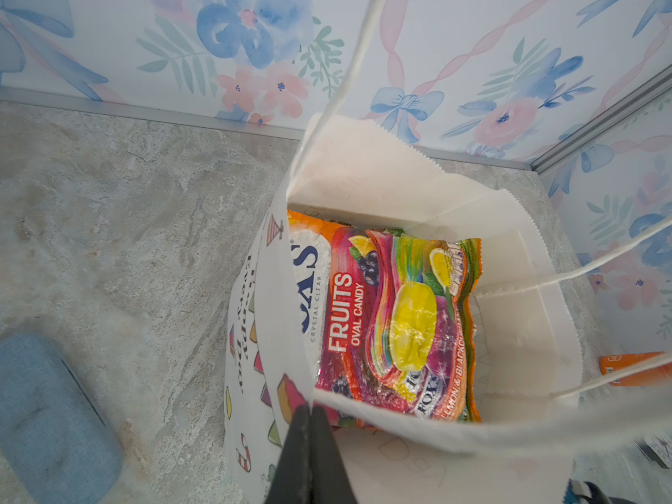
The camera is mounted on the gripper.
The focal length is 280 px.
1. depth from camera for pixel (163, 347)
approx. 29.9 cm
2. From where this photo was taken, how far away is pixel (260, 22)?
approx. 36.3 cm
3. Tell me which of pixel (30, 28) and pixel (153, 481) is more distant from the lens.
pixel (30, 28)
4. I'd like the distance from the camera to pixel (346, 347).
approx. 16.6 cm
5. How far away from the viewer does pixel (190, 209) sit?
approx. 36.7 cm
